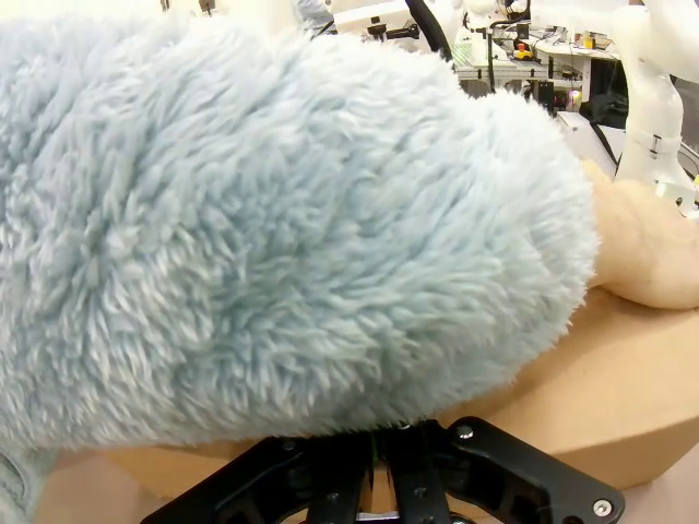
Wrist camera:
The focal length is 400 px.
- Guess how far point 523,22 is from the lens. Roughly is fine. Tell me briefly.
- The camera sees point 523,22 at a depth of 2.0 metres.
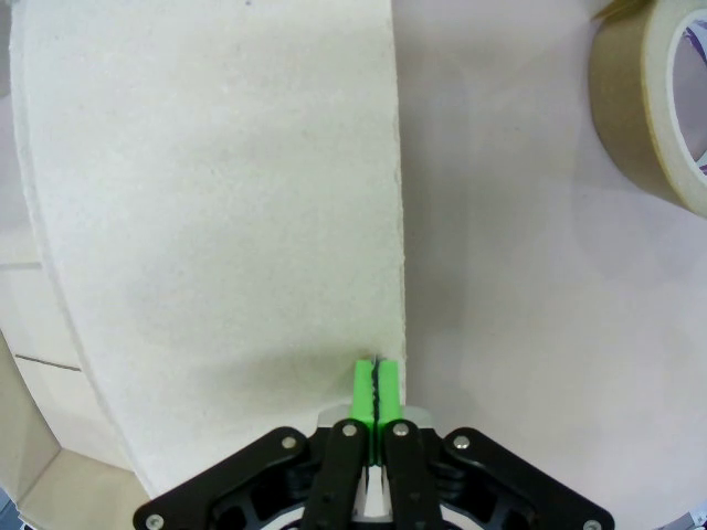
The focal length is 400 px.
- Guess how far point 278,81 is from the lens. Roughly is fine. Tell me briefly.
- The camera sees point 278,81 at a depth of 0.1 metres.
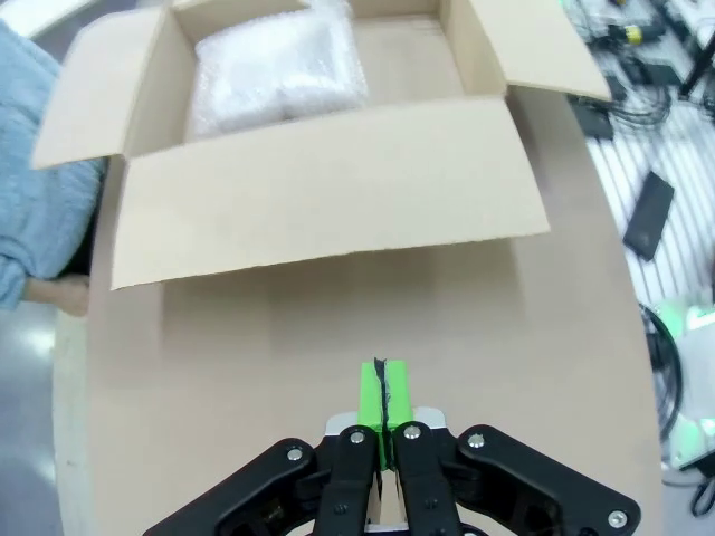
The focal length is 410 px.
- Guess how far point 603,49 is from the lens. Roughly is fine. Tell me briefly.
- The camera sees point 603,49 at a depth of 0.6 metres.
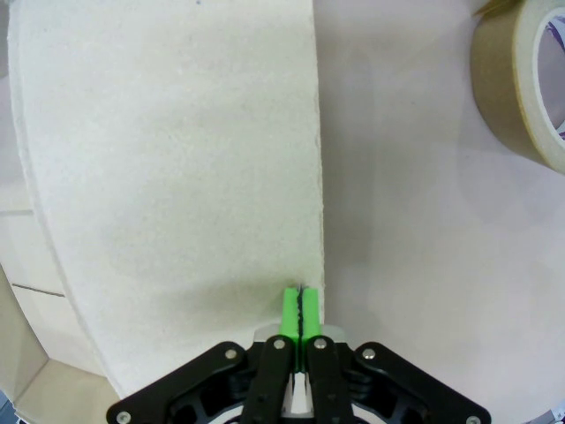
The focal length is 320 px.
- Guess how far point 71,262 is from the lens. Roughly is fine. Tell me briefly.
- The camera sees point 71,262 at a depth of 0.1 metres.
